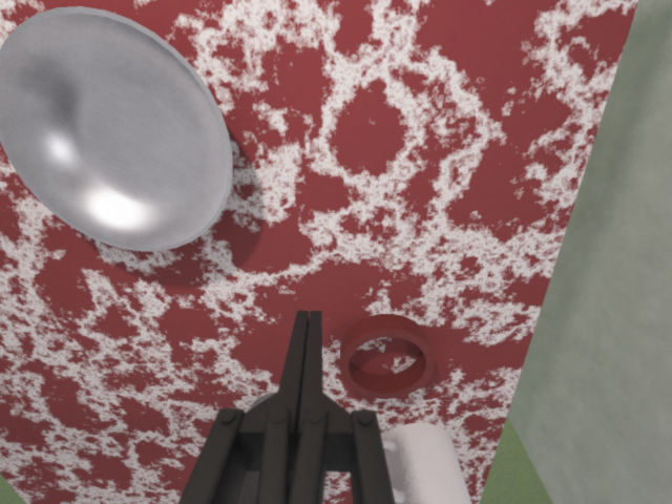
**Determine whether the mug at pixel <424, 466> or the bowl at pixel <112, 129> is closer to the camera.**
bowl

**What's the distance from my viewpoint to point <467, 398>, in cm? Digits only.**
36.6

**In this picture, how far from the camera is point <339, 39>, in cm? Digits only.**
21.1

**Point <141, 410> — depth, in cm? Digits only.**
38.2

**Point <166, 419> is how far from the camera, in cm? Digits only.**
39.0

**Out of point <233, 400> and point <552, 256>, which one is the farther away?**
point <233, 400>

